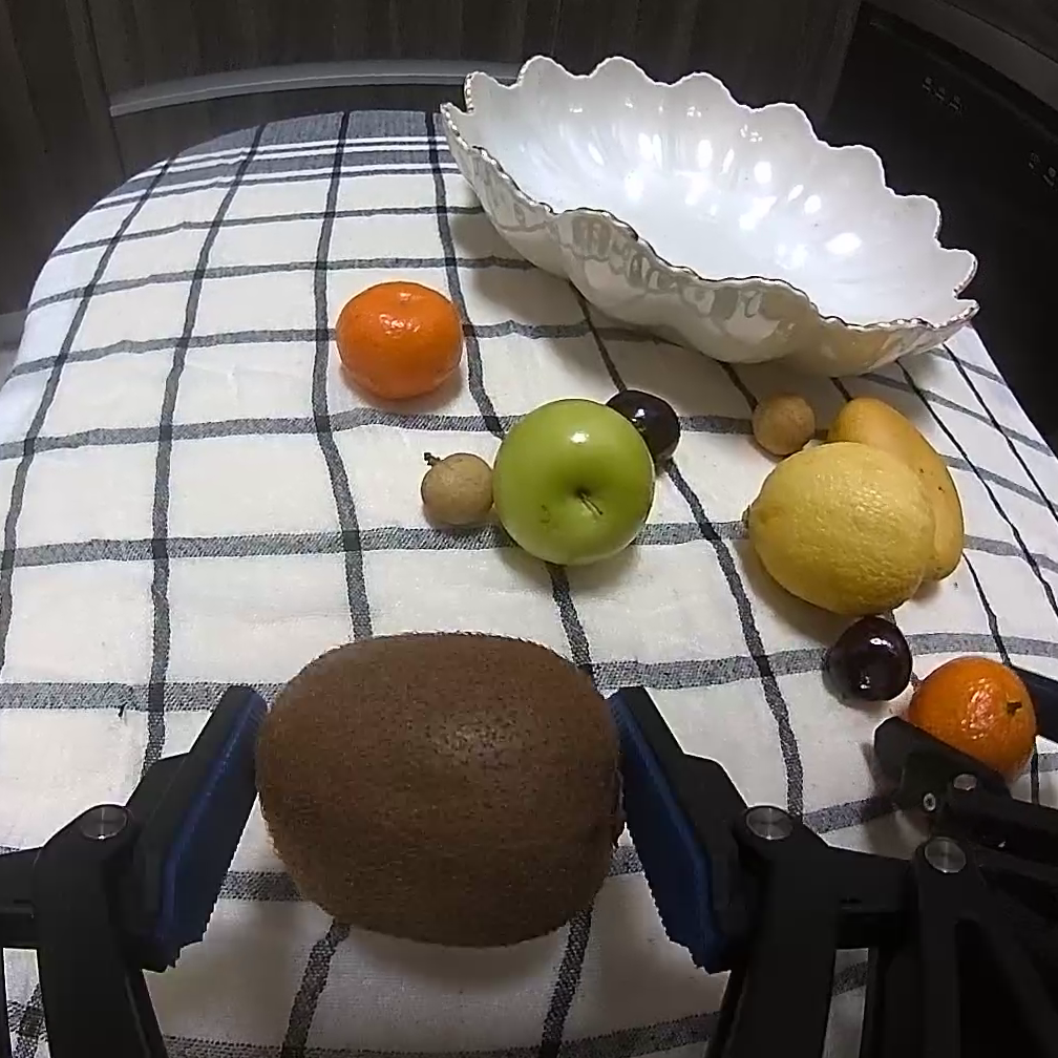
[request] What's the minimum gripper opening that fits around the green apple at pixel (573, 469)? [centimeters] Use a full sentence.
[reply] From the image, the width of the green apple at pixel (573, 469) is estimated at 4.7 cm.
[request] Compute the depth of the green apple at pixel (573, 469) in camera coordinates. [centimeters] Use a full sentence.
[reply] Along the camera's viewing axis, the green apple at pixel (573, 469) is 17.3 cm out.
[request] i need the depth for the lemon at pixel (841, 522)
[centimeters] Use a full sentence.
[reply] The image puts the lemon at pixel (841, 522) at a depth of 16.0 cm.
